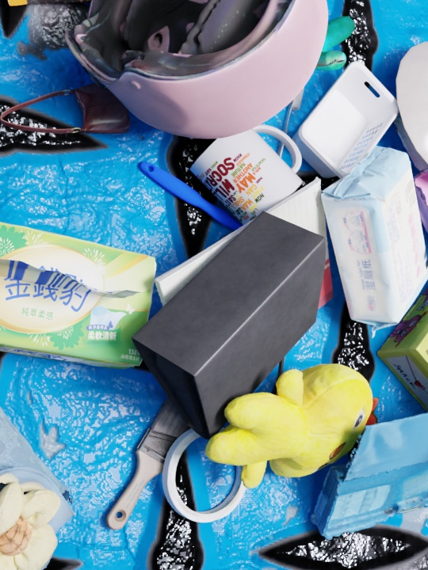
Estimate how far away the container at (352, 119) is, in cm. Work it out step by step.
Edge pixels: (380, 82), (312, 167)
Actual size across the line of sight ~ 12.5 cm
Apparent size = sqrt((380 - 312)**2 + (167 - 82)**2) = 109 px
Focal length ~ 730 px
Distance from the camera = focal length * actual size / apparent size = 730 * 12.5 / 109 = 83.7 cm
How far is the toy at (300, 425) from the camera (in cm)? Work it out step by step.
Edge pixels: (211, 460), (365, 378)
Actual size across the line of sight ~ 16.9 cm
Apparent size = sqrt((365 - 211)**2 + (460 - 378)**2) = 174 px
Distance from the camera = focal length * actual size / apparent size = 730 * 16.9 / 174 = 70.9 cm
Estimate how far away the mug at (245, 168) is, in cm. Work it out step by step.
Edge pixels: (218, 200), (287, 134)
Actual size across the line of sight ~ 9.8 cm
Apparent size = sqrt((287 - 218)**2 + (200 - 134)**2) = 95 px
Distance from the camera = focal length * actual size / apparent size = 730 * 9.8 / 95 = 75.3 cm
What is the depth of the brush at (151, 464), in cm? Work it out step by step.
Edge pixels: (179, 409), (108, 526)
Actual size across the line of sight ~ 13.2 cm
Apparent size = sqrt((179 - 108)**2 + (526 - 409)**2) = 137 px
Distance from the camera = focal length * actual size / apparent size = 730 * 13.2 / 137 = 70.3 cm
